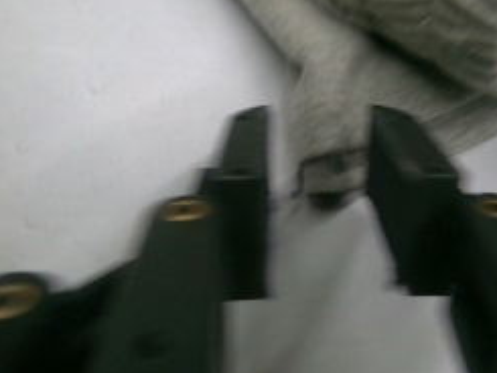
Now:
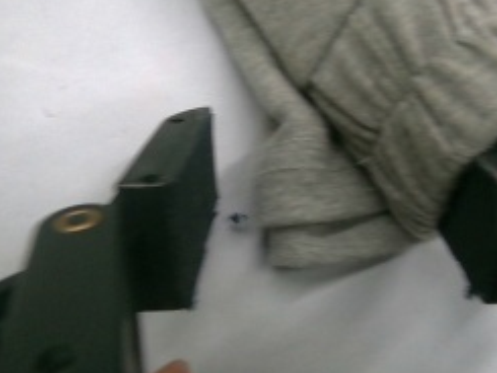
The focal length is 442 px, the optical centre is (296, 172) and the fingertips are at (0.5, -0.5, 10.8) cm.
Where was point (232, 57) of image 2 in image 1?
[252, 18]
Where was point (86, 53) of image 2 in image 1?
[117, 36]
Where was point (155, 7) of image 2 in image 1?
out of view
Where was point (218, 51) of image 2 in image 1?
[235, 20]
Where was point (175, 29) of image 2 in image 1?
[194, 7]
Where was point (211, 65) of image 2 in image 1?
[231, 34]
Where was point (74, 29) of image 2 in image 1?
[102, 17]
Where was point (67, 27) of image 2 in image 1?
[97, 16]
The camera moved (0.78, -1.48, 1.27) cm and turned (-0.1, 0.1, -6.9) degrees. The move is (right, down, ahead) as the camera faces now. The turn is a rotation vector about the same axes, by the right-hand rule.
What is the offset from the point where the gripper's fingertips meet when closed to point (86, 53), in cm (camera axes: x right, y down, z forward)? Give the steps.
Match in image 1: (117, 36)
Lens distortion: small
Corrected for the turn = (117, 36) rotated by (0.1, -0.1, 6.9) degrees = (134, 14)
Parallax in x = 134 - 86 = 48 px
Pixels from centre = 134 - 296 = -162 px
Depth = (focal length * move right - pixels from centre * move ahead) / parallax = (442 * 0.78 - (-162) * 1.27) / 48 = (344.76 - (-205.74)) / 48 = 550.5 / 48 = 11.5 cm
Right of the camera = (x - centre x) * depth / focal length = (86 - 296) * 11.5 / 442 = -5.5 cm
Down from the camera = (y - centre y) * depth / focal length = (53 - 172) * 11.5 / 442 = -3.1 cm
From the fingertips = (right, down, depth) - fingertips = (-5.5, -3.1, 11.5) - (0.5, -0.5, 10.8) = (-6.0, -2.6, 0.7) cm
Would closing now pinch that exact spot? no
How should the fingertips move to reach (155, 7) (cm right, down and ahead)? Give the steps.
Match in image 1: out of view, so can't triangulate
Estimated depth ≈ 12.4 cm
Right of the camera = (x - centre x) * depth / focal length = (155 - 296) * 12.4 / 442 = -4.0 cm
Down from the camera = (y - centre y) * depth / focal length = (7 - 172) * 12.4 / 442 = -4.6 cm
From the fingertips = (right, down, depth) - fingertips = (-4.0, -4.6, 12.4) - (0.5, -0.5, 10.8) = (-4.5, -4.1, 1.6) cm
Would closing now pinch that exact spot? no
